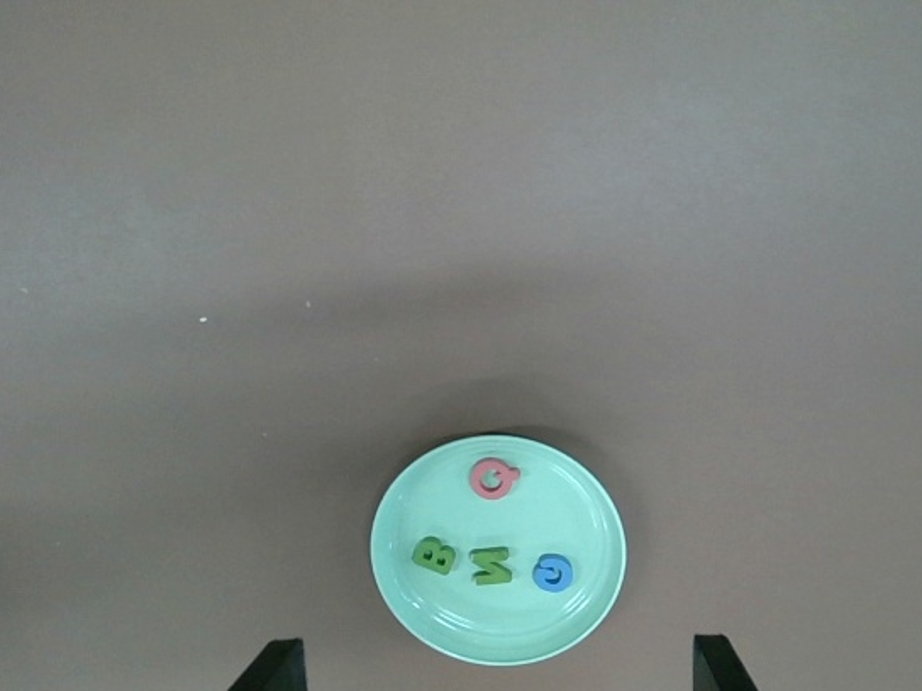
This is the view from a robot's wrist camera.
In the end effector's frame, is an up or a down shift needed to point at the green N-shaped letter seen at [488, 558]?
down

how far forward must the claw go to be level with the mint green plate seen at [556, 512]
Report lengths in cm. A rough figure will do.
35

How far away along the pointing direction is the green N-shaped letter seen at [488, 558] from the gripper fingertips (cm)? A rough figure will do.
35

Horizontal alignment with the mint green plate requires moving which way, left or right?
right

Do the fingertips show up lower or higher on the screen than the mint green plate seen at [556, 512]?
lower

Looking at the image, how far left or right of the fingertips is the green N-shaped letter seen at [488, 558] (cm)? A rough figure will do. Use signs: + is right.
-3

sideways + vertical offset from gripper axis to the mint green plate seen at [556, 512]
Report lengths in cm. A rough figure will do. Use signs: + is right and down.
(3, 6)

